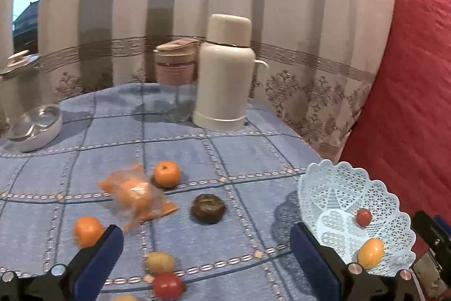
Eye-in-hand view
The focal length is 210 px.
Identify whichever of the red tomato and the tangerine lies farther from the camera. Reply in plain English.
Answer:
The tangerine sits farther back.
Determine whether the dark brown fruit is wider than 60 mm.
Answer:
No.
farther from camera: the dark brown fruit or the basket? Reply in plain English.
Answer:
My answer is the basket.
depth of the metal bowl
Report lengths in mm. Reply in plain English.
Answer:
Looks like 350 mm.
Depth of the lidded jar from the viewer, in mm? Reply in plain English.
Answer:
Somewhere near 371 mm.
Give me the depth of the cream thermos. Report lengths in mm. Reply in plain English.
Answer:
About 380 mm.
